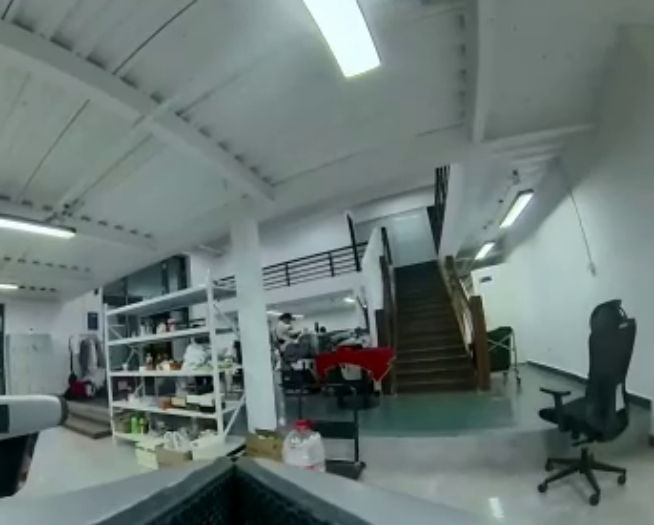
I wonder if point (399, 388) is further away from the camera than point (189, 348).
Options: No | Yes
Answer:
Yes
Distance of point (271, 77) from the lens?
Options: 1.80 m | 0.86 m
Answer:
1.80 m
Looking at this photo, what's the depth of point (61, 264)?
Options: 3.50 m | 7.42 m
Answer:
3.50 m
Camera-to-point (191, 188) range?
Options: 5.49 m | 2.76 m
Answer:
2.76 m
